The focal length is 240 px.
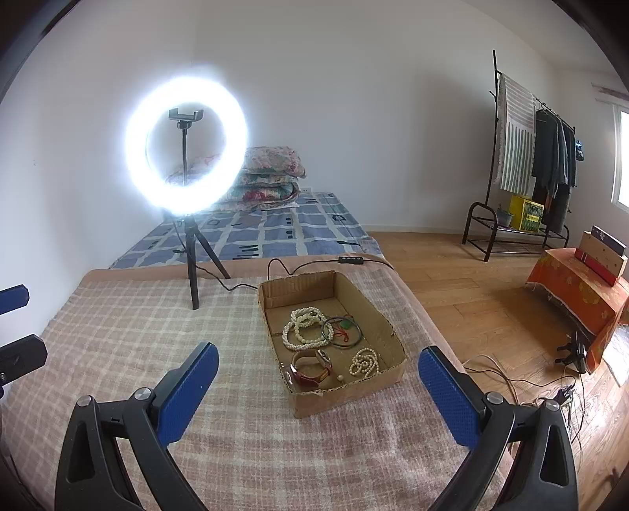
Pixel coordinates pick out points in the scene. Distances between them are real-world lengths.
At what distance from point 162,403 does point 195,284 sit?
474 mm

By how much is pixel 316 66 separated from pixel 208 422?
1874 millimetres

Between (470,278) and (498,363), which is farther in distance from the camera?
(470,278)

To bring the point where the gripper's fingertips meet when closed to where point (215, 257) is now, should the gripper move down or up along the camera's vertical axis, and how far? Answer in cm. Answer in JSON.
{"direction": "up", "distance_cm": 7.4}

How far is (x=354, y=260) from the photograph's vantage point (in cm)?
66.3

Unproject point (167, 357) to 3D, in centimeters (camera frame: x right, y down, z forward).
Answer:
(-25.9, 14.7, 34.7)

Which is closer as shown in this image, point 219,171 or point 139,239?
point 219,171

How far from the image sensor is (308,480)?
0.20 m

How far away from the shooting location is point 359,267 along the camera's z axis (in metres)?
0.64

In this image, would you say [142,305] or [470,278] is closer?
[142,305]

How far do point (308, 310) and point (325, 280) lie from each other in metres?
0.08

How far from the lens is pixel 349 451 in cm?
23.6

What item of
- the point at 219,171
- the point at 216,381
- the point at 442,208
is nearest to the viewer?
the point at 216,381

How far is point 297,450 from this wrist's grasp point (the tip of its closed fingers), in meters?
0.21

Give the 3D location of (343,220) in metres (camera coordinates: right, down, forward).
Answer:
(0.123, -0.240, 1.077)

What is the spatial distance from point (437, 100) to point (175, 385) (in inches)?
83.53

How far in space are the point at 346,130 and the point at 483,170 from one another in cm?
129.6

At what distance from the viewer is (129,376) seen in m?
0.29

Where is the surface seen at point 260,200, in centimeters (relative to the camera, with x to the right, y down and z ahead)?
(-28.5, -37.3, 117.9)

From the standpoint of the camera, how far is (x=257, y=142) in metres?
1.45

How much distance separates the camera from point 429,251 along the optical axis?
1.57 m

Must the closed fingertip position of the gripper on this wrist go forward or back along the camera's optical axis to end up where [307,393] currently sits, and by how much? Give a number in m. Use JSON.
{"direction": "forward", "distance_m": 0.118}

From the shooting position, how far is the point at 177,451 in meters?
0.21

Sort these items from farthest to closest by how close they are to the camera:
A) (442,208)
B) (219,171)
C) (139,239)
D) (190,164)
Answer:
1. (442,208)
2. (190,164)
3. (139,239)
4. (219,171)

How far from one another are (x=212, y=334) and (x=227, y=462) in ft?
0.80

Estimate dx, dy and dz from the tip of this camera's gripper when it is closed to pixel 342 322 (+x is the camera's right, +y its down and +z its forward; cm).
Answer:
(4.8, 5.3, 31.2)

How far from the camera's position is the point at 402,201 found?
1754 millimetres
